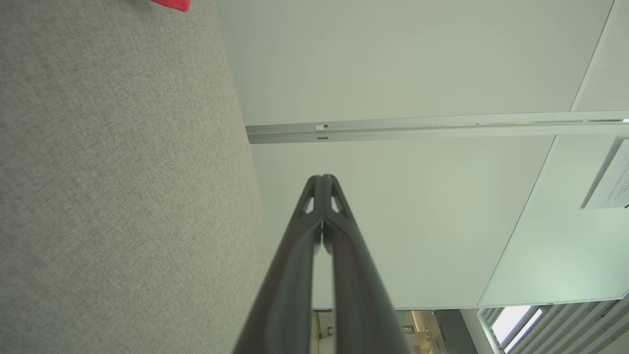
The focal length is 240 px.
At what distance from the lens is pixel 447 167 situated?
2.452ft

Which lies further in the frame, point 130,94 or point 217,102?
point 217,102

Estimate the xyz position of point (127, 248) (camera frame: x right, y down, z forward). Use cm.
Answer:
(-13.2, 5.7, 16.4)

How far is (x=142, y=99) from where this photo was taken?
0.180 m

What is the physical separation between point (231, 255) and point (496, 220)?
929mm

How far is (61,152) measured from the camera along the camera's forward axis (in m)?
0.124

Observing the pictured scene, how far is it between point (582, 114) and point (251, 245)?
0.906 meters

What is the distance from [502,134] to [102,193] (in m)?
0.861

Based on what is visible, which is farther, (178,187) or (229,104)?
(229,104)

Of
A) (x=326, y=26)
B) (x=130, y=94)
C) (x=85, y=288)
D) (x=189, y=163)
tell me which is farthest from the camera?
(x=326, y=26)

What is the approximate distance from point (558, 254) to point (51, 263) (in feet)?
4.628

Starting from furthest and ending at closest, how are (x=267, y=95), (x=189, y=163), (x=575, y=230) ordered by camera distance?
1. (x=575, y=230)
2. (x=267, y=95)
3. (x=189, y=163)

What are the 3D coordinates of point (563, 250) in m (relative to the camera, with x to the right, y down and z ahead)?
(0.992, 0.333, 0.905)

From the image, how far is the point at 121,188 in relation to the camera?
0.160 meters

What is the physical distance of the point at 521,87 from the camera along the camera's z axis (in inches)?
23.77

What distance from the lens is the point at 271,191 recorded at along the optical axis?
87.9cm

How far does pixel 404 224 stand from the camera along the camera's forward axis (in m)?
0.890

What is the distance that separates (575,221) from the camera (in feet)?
2.726

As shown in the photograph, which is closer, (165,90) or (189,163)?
(165,90)

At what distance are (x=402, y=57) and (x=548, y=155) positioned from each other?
0.551 metres

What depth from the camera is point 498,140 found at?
2.250ft

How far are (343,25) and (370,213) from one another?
607 mm

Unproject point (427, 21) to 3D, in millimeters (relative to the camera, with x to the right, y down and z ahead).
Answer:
(262, -339, 548)
